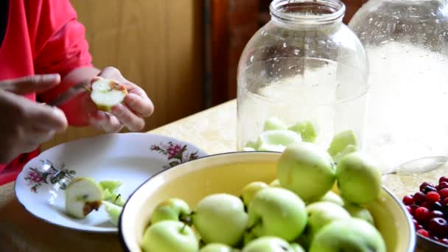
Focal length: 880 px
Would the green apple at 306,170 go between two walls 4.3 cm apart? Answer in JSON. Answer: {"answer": false}
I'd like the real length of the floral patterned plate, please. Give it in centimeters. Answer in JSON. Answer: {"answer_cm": 24.4}
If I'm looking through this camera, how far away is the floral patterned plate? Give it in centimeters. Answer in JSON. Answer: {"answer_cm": 116.0}
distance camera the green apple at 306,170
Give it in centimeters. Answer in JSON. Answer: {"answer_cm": 90.3}
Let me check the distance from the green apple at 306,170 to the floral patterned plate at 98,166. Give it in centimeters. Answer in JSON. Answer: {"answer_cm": 35.9}
